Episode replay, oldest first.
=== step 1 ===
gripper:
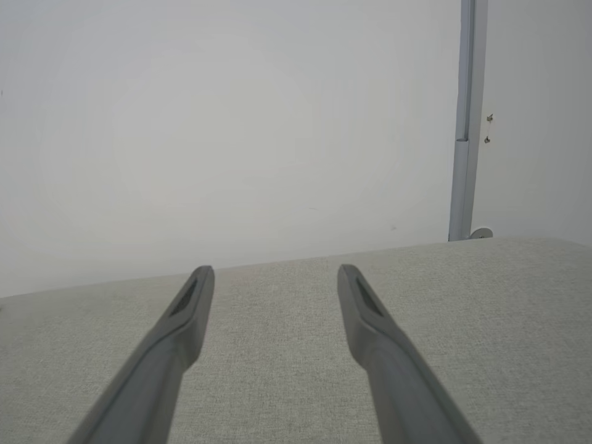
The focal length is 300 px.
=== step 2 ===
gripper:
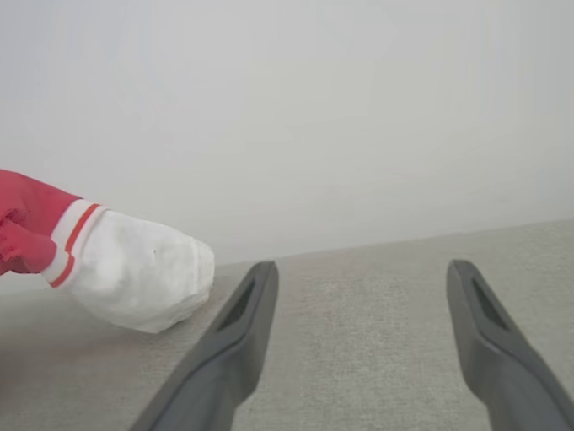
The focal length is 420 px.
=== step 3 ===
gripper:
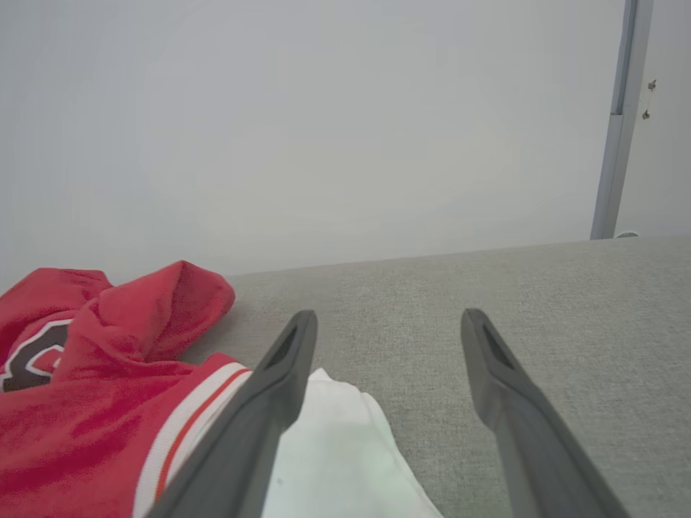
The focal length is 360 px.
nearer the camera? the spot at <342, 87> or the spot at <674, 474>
the spot at <674, 474>
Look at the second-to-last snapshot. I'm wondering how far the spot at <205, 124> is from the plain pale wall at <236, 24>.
12.4 centimetres
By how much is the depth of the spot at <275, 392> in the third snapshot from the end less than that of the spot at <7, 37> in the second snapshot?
24.4 centimetres
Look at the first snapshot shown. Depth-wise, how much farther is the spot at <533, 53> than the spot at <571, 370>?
28.2 centimetres
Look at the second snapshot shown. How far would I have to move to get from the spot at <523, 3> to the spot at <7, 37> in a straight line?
58.1 centimetres
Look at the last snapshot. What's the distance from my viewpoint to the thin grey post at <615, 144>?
47.7 centimetres
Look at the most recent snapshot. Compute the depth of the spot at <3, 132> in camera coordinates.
51.2 centimetres
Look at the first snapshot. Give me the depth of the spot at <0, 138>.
50.6 centimetres
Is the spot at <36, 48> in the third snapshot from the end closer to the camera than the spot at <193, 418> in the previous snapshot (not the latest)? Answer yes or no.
no
